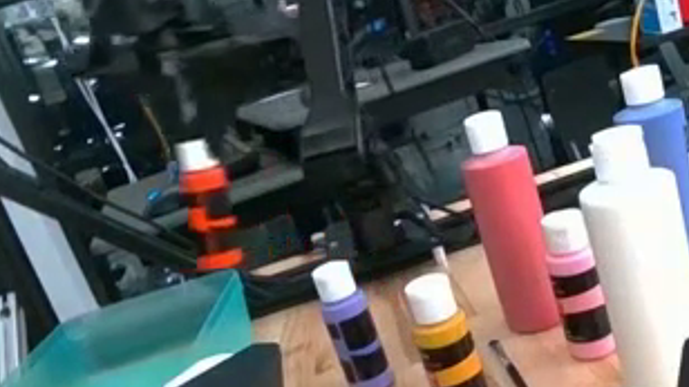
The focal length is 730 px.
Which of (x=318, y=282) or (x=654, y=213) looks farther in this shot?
(x=318, y=282)

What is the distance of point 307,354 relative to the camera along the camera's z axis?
25.03 inches

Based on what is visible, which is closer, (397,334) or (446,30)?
(397,334)

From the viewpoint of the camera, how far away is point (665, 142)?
0.490 m

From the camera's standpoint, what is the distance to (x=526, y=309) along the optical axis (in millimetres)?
528

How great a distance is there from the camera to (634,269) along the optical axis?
353 mm

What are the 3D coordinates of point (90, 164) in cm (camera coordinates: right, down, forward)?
(-120.4, -13.3, 365.0)

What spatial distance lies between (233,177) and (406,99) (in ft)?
1.048

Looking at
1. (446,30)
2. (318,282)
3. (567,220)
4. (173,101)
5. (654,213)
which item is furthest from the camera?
(446,30)

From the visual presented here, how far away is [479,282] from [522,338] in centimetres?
13.6

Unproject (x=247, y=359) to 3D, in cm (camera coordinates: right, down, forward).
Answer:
(-1.3, 2.2, 9.8)

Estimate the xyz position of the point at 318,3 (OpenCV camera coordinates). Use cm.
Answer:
(-2.2, -18.5, 72.9)

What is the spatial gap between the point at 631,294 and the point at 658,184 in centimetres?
5.8

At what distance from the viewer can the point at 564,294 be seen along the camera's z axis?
0.460 metres

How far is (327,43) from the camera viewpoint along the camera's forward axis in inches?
28.53

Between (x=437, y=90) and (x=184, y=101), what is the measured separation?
0.679 m

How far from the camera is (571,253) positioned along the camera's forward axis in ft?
1.479

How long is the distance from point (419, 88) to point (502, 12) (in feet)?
7.795

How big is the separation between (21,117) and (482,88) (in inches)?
117.97

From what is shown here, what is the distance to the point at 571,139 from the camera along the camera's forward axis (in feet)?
11.300

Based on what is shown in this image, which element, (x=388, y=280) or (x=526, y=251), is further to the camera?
(x=388, y=280)

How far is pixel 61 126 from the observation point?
3.639m

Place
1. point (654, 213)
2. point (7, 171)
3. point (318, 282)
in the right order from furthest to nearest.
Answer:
point (7, 171) > point (318, 282) > point (654, 213)
